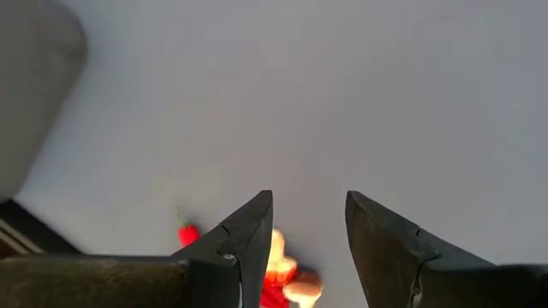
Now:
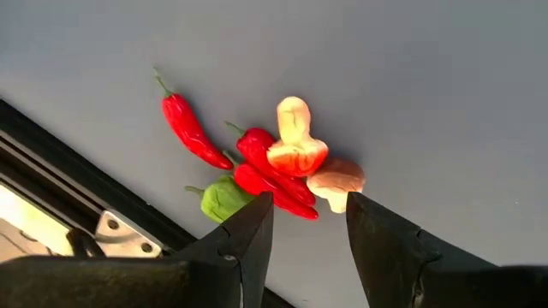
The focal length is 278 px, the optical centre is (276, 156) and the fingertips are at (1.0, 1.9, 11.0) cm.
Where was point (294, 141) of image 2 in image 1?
[274, 261]
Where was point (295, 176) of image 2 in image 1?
[275, 285]
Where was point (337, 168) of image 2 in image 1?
[304, 278]
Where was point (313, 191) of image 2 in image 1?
[288, 296]
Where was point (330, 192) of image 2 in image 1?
[300, 296]
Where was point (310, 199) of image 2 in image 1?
[285, 303]
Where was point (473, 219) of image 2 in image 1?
out of view
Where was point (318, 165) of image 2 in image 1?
[291, 277]
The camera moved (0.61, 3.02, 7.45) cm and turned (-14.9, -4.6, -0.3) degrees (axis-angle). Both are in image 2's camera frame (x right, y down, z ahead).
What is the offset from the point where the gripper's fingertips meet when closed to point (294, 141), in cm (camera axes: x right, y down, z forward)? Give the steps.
In image 1: (274, 261)
Lens distortion: small
With the camera's turn undone = (274, 261) rotated by (14.9, 4.6, 0.3) degrees = (296, 184)
Shift in y = 184 - 141 = 43 px
Pixels from centre = 184 - 156 = 28 px
Depth = (focal length × move down - pixels from centre × move ahead) / shift = (278 × 3.02 - 28 × 7.45) / 43 = (839.56 - 208.6) / 43 = 630.96 / 43 = 14.7 cm
Right of the camera = (x - centre x) × depth / focal length = (294 - 276) × 14.7 / 278 = 1.0 cm
Down from the camera = (y - centre y) × depth / focal length = (141 - 156) × 14.7 / 278 = -0.8 cm
Offset = (right, down, depth) - fingertips = (1.0, -0.8, 14.7) - (1.0, 1.9, 11.0) = (0.0, -2.7, 3.7) cm
Between the fingers? no
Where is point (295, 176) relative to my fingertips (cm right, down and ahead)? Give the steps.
In image 1: (275, 285)
Lens distortion: small
With the camera's turn undone = (275, 285) rotated by (14.9, 4.6, 0.3) degrees = (296, 205)
Shift in y = 205 - 176 = 29 px
Pixels from centre = 205 - 156 = 49 px
Depth = (focal length × move down - pixels from centre × move ahead) / shift = (278 × 3.02 - 49 × 7.45) / 29 = (839.56 - 365.05) / 29 = 474.51 / 29 = 16.4 cm
Right of the camera = (x - centre x) × depth / focal length = (295 - 276) × 16.4 / 278 = 1.1 cm
Down from the camera = (y - centre y) × depth / focal length = (176 - 156) × 16.4 / 278 = 1.2 cm
Offset = (right, down, depth) - fingertips = (1.1, 1.2, 16.4) - (1.0, 1.9, 11.0) = (0.1, -0.7, 5.4) cm
Between the fingers? no
